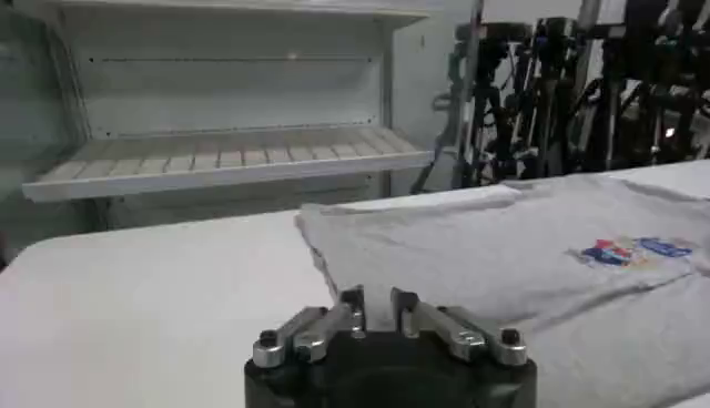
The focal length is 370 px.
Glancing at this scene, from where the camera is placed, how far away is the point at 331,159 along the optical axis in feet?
2.972

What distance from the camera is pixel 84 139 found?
1021 mm

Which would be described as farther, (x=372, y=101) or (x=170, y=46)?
(x=372, y=101)

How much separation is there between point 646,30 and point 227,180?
135.4 cm

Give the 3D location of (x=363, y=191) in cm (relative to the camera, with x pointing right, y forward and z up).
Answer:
(2.6, 134.3, 6.4)

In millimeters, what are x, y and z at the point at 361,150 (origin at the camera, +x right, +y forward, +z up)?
(14, 1012, 161)

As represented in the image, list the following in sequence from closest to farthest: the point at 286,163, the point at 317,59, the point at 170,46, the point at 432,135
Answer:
1. the point at 286,163
2. the point at 170,46
3. the point at 317,59
4. the point at 432,135

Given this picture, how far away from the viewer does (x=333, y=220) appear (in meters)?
0.461

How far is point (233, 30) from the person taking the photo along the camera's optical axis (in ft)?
3.473

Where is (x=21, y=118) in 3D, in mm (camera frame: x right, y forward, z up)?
(-721, 784, 195)

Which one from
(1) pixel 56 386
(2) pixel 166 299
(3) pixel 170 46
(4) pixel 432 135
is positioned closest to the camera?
(1) pixel 56 386

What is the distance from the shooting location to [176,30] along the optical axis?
3.330ft

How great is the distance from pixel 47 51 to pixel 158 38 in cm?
25.8

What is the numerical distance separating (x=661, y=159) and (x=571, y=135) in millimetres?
305

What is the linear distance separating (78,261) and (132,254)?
5.0 centimetres

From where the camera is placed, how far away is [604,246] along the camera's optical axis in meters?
0.410

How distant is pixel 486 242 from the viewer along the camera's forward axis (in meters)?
0.417

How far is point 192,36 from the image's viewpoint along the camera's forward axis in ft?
3.379

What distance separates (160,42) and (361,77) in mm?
599

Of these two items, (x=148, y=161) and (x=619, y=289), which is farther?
(x=148, y=161)

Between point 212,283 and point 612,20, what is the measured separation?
2143 mm

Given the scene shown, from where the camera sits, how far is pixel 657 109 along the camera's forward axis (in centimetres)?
128.9

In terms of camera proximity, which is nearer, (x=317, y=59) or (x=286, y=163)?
(x=286, y=163)
